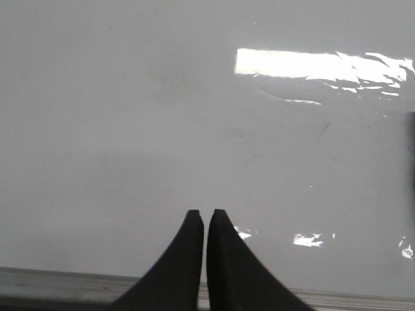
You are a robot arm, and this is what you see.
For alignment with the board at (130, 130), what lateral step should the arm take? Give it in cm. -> 5.8 left
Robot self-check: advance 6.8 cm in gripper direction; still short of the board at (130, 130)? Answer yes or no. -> yes
